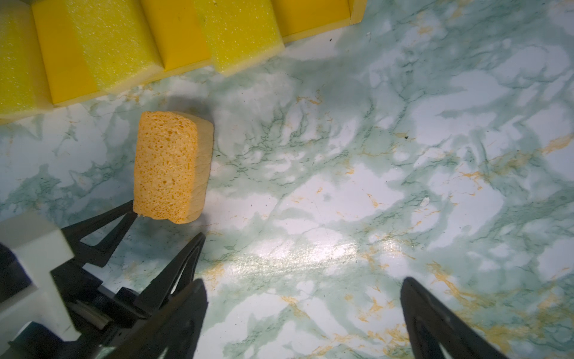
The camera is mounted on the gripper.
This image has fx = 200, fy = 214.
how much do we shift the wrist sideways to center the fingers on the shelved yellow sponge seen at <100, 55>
left 20.4 cm
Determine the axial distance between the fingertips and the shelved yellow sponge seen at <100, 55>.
17.1 cm
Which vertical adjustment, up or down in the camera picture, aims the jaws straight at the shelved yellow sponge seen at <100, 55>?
up
